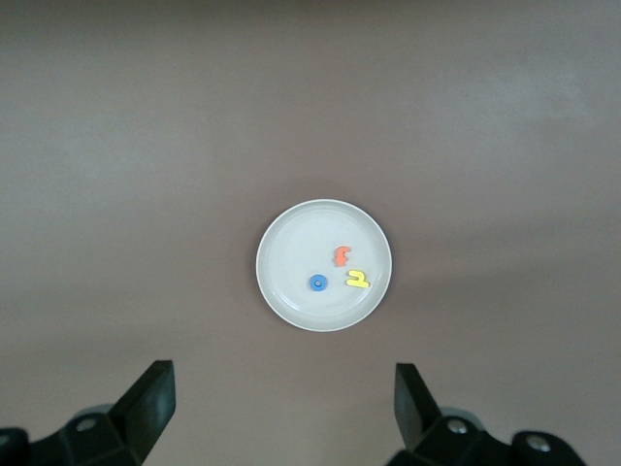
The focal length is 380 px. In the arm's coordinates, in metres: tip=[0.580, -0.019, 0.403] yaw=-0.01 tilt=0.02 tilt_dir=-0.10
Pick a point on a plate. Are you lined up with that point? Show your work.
Plate: pixel (324, 259)
Going straight down, the gripper lands at: (298, 243)
Gap right in the picture: about 0.038 m
Gap up in the picture: about -0.026 m
Picture right, in the arm's axes = (cos(yaw), sin(yaw)) = (cos(-0.01), sin(-0.01)) = (1.000, -0.010)
Picture up, in the arm's axes = (-sin(yaw), cos(yaw)) = (0.010, 1.000)
Move = gap right * picture right + gap up * picture up = 0.038 * (1.000, -0.010) + (-0.026) * (0.010, 1.000) = (0.038, -0.026) m
Goal = tip + move = (0.580, -0.019) + (0.038, -0.026) = (0.618, -0.045) m
Length of the move = sqrt(0.038^2 + (-0.026)^2) = 0.046 m
Lined up (within 0.02 m)? 0.046 >= 0.02, so no
